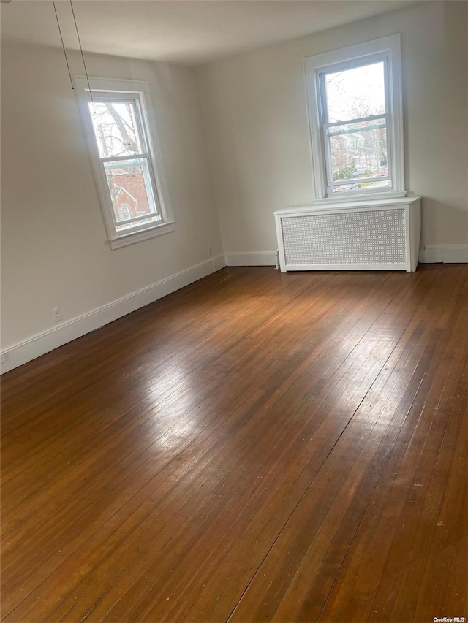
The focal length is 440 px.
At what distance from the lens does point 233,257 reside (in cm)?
624

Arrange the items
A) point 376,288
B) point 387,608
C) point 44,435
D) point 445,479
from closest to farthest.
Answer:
point 387,608, point 445,479, point 44,435, point 376,288

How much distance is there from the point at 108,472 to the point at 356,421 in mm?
1301

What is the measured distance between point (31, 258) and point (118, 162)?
153 centimetres

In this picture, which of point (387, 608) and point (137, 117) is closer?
point (387, 608)

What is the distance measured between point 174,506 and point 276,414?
81 cm

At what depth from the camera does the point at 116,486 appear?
210 centimetres

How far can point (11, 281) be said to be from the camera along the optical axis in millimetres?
3686

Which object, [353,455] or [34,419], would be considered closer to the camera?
[353,455]

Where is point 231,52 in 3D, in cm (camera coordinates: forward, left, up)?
(505, 3, 299)

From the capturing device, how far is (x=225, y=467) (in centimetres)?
212

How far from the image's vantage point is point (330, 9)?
3984 millimetres

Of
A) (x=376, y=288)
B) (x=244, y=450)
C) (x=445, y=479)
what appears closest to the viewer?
(x=445, y=479)

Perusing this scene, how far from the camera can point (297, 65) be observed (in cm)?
498

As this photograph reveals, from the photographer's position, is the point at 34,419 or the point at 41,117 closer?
the point at 34,419

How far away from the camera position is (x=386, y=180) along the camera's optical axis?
16.1ft

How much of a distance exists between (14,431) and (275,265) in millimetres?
3932

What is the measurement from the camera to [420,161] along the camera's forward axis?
465 cm

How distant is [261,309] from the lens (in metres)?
4.30

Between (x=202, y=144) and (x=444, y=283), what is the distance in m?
3.52

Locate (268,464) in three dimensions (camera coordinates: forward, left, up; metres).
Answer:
(2.08, -0.16, -0.73)

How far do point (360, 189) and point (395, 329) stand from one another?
2321 millimetres

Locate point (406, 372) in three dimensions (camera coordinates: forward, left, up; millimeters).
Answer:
(2701, -1060, -378)
